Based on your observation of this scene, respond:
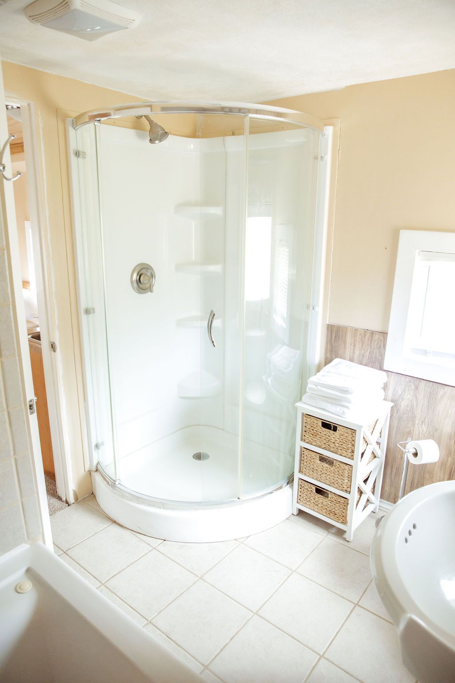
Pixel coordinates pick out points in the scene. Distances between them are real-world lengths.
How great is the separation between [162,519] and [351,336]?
139 cm

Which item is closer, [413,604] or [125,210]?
[413,604]

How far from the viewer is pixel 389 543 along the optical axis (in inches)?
53.5

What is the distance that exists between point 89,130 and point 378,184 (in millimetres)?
1440

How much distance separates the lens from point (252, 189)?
2055 mm

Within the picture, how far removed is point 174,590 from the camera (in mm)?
1996

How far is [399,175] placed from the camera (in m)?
2.18

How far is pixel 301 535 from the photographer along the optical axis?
7.72 feet

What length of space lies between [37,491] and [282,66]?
2011 mm

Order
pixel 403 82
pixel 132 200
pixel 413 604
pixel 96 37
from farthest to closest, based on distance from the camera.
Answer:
pixel 132 200 → pixel 403 82 → pixel 96 37 → pixel 413 604

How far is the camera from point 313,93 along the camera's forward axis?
237 cm

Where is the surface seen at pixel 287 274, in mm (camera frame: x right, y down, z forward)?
(307, -343, 2297)

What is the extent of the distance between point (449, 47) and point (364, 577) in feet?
7.42

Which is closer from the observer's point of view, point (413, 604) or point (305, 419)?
point (413, 604)

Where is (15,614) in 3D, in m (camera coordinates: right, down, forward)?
(-0.64, 0.82, 1.34)

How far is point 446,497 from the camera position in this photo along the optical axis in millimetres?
1600

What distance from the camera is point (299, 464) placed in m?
2.40

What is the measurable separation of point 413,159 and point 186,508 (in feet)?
6.64

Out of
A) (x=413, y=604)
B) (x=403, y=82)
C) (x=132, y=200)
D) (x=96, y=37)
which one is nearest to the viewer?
(x=413, y=604)

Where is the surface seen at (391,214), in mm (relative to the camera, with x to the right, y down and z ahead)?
(822, -633, 2238)

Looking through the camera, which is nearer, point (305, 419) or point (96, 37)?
point (96, 37)

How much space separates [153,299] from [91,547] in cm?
140

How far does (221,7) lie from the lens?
4.63 ft
